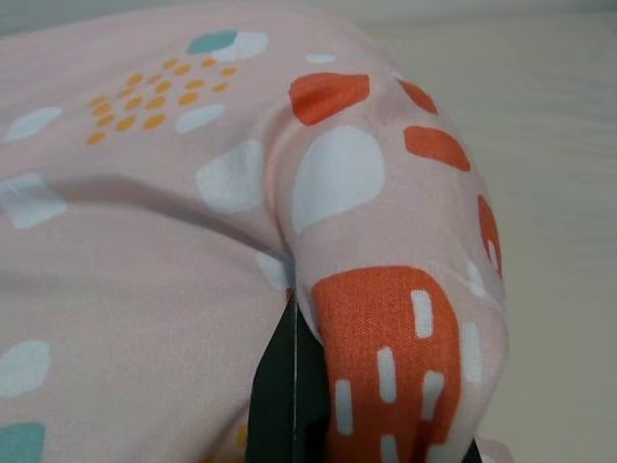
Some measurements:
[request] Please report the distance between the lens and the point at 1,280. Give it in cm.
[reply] 10.9 centimetres.
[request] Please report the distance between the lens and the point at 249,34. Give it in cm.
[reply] 16.5 centimetres.
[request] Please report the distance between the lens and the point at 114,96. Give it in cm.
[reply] 15.2 centimetres.
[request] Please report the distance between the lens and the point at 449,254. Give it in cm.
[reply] 7.4 centimetres.
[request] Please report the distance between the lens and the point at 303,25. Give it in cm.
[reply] 16.8 centimetres.
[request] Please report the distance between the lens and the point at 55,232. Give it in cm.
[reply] 11.6 centimetres.
